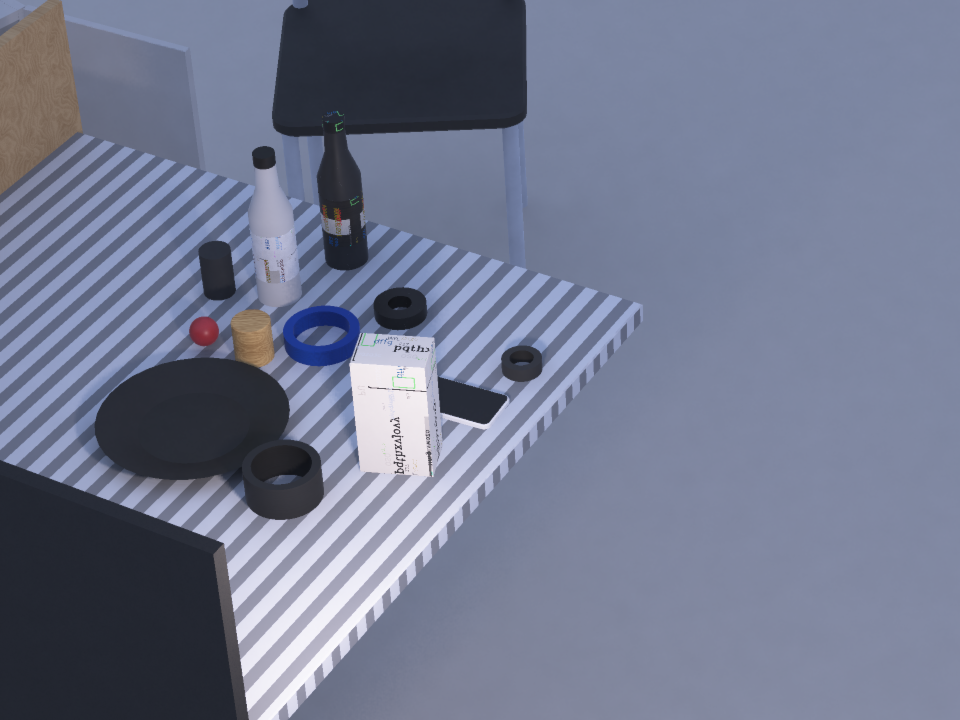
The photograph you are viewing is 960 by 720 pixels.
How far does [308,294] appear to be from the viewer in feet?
13.132

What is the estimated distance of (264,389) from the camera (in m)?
3.816

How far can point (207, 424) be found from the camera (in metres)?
3.783

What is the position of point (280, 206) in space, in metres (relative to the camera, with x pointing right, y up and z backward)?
(-0.264, 0.203, -3.898)

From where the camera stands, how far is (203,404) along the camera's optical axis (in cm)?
381.6

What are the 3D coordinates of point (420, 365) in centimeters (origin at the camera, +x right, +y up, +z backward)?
(-7.2, -0.7, -358.1)

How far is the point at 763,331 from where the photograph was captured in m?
5.267

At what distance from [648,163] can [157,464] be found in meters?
2.188

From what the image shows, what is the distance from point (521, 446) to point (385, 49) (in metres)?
1.637

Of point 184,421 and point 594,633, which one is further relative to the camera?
point 594,633

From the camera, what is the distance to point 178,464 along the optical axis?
12.202 feet

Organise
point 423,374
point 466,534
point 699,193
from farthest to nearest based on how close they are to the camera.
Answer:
point 699,193
point 466,534
point 423,374

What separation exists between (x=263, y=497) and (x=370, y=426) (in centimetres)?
16.0

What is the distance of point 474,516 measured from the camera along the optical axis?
16.098 feet

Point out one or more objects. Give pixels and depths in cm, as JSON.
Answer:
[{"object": "plate", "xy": [191, 418], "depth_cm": 379.4}]

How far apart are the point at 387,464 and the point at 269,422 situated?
182 millimetres

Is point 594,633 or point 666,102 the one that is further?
point 666,102

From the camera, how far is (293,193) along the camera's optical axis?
513.8 cm
